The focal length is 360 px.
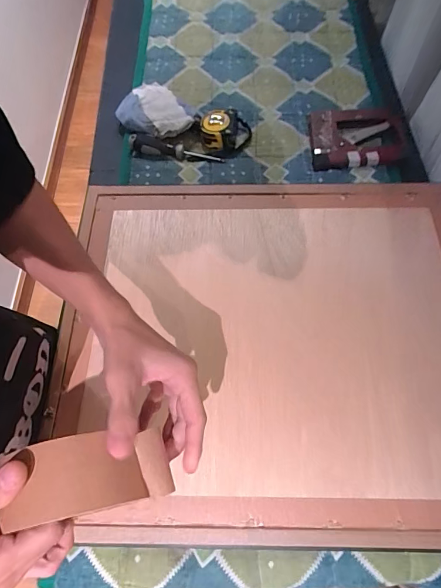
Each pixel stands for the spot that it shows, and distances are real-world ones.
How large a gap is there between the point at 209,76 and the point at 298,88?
0.18 m

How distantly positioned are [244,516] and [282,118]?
25.93 inches

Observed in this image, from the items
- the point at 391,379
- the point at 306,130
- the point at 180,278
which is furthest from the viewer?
the point at 306,130

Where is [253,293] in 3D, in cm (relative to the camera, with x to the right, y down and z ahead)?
(4.9, 0.0, 52.6)

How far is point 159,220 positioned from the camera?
581 millimetres

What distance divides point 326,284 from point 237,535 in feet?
1.13

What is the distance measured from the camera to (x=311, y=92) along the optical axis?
0.70m

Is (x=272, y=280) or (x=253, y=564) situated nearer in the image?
(x=253, y=564)

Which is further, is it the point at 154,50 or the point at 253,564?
the point at 154,50

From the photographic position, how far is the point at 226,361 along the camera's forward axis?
48.0cm

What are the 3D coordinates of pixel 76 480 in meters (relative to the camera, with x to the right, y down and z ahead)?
(-0.095, 0.123, 0.235)

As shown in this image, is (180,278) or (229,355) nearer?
(229,355)

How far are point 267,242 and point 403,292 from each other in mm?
216

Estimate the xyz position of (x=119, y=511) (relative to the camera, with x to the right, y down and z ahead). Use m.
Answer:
(-0.118, 0.254, 0.417)

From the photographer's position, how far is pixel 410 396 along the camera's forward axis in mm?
470

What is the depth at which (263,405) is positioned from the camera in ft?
1.53

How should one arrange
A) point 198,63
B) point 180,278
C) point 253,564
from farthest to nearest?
point 198,63 → point 180,278 → point 253,564

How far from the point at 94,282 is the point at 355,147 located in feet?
1.73

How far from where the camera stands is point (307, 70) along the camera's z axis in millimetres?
752

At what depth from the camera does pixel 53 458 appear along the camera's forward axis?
0.24m

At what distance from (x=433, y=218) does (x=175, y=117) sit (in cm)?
47.2

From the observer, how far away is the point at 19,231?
306 mm

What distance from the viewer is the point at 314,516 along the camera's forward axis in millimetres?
408
